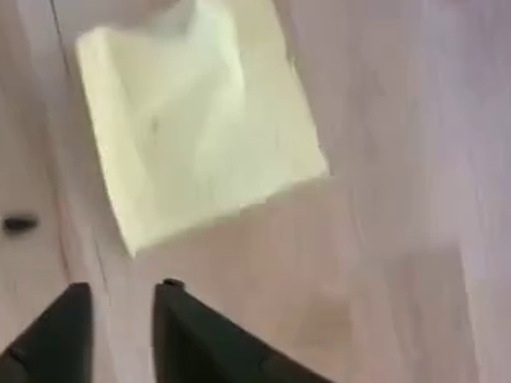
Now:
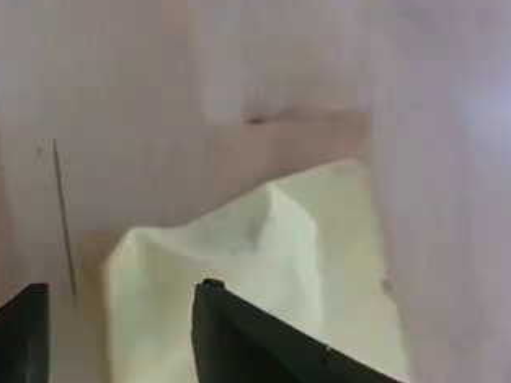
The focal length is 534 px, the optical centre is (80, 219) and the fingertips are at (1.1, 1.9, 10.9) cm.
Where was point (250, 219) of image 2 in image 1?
[182, 17]
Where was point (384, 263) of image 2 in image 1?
[285, 39]
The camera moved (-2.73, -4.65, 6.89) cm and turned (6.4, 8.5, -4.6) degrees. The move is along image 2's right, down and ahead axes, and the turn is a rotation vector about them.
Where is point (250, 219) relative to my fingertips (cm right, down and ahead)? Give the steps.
In image 1: (182, 17)
Lens distortion: small
Without the rotation = (182, 17) rotated by (-6.4, -8.5, 4.6) degrees = (112, 91)
Disparity in x = 112 - 250 = -138 px
Pixels from centre = 112 - 80 = 32 px
Depth = (focal length * move right - pixels from centre * move ahead) / disparity = (534 * (-2.73) - 32 * 6.89) / (-138) = (-1457.82 - 220.48) / (-138) = -1678.3 / (-138) = 12.2 cm
Right of the camera = (x - centre x) * depth / focal length = (250 - 80) * 12.2 / 534 = 3.9 cm
Down from the camera = (y - centre y) * depth / focal length = (219 - 219) * 12.2 / 534 = 0.0 cm
From the fingertips = (right, down, depth) - fingertips = (3.9, 0.0, 12.2) - (1.1, 1.9, 10.9) = (2.8, -1.9, 1.3) cm
Between the fingers? no
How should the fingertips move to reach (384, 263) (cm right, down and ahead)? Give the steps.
In image 1: (285, 39)
Lens distortion: small
Without the rotation = (285, 39) rotated by (-6.4, -8.5, 4.6) degrees = (204, 122)
Disparity in x = 204 - 384 = -180 px
Pixels from centre = 204 - 80 = 124 px
Depth = (focal length * move right - pixels from centre * move ahead) / disparity = (534 * (-2.73) - 124 * 6.89) / (-180) = (-1457.82 - 854.36) / (-180) = -2312.18 / (-180) = 12.8 cm
Right of the camera = (x - centre x) * depth / focal length = (384 - 80) * 12.8 / 534 = 7.3 cm
Down from the camera = (y - centre y) * depth / focal length = (263 - 219) * 12.8 / 534 = 1.1 cm
From the fingertips = (right, down, depth) - fingertips = (7.3, 1.1, 12.8) - (1.1, 1.9, 10.9) = (6.2, -0.8, 1.9) cm
Between the fingers? no
